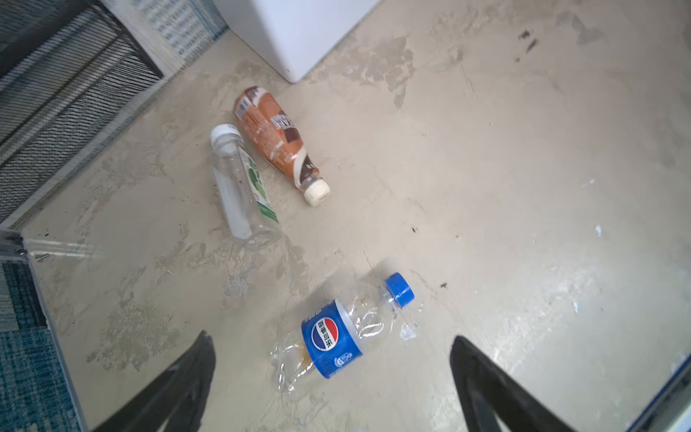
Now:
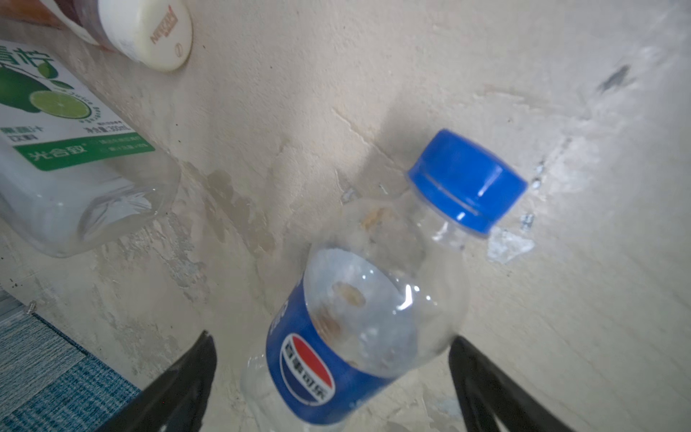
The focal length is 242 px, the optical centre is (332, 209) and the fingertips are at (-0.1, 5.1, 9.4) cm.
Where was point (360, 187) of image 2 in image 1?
[360, 282]
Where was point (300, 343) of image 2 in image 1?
[329, 320]
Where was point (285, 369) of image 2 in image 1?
[315, 332]
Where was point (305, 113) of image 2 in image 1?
[351, 246]
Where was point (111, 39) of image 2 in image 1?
[307, 191]
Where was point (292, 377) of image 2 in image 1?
[318, 336]
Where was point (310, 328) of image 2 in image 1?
[337, 315]
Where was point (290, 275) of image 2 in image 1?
[305, 313]
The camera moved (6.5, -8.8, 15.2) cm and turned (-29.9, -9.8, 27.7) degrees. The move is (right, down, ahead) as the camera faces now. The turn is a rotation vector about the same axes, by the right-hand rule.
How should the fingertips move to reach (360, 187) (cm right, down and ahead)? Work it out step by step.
In image 1: (360, 282)
Lens distortion: small, but non-square pixels can throw off triangulation
Depth by eye ≈ 11.9 cm
Right of the camera = (x - centre x) × depth / focal length = (360 - 332) × 11.9 / 242 = 1.4 cm
Down from the camera = (y - centre y) × depth / focal length = (187 - 209) × 11.9 / 242 = -1.1 cm
Offset = (right, down, depth) - fingertips = (1.4, -1.1, 11.9) - (-0.1, 5.1, 9.4) = (1.5, -6.2, 2.5) cm
Between the fingers? no
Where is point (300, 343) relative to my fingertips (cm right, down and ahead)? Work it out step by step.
In image 1: (329, 320)
Lens distortion: small
With the camera's turn undone = (329, 320) rotated by (29.9, 9.8, -27.7) degrees = (388, 172)
Parallax in y = 172 - 343 = -171 px
Pixels from centre = 172 - 209 = -37 px
Depth = (focal length × move down - pixels from centre × move ahead) / parallax = (242 × (-8.8) - (-37) × 15.2) / (-171) = (-2129.6 - (-562.4)) / (-171) = -1567.2 / (-171) = 9.2 cm
Right of the camera ≈ -1.2 cm
Down from the camera ≈ 4.8 cm
Offset = (right, down, depth) - fingertips = (-1.2, 4.8, 9.2) - (-0.1, 5.1, 9.4) = (-1.1, -0.3, -0.2) cm
Between the fingers? yes
